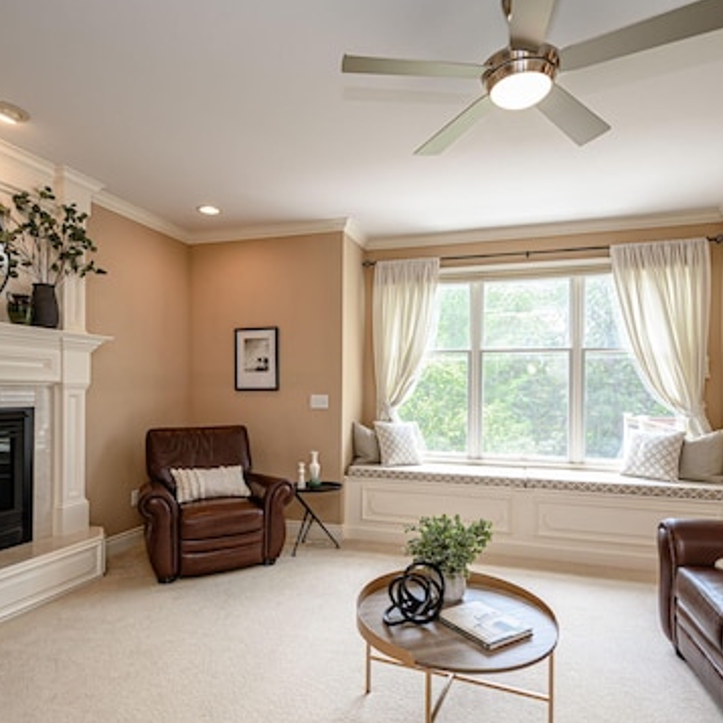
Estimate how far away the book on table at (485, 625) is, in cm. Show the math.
Edge pixels: (444, 608), (518, 642)
Real size ≈ 30.3 cm
Apparent size = √((518 - 444)² + (642 - 608)²) = 81 px
Focal length ≈ 500 px
Distance from the camera = focal length × real size / apparent size = 500 × 30.3 / 81 = 187.0 cm
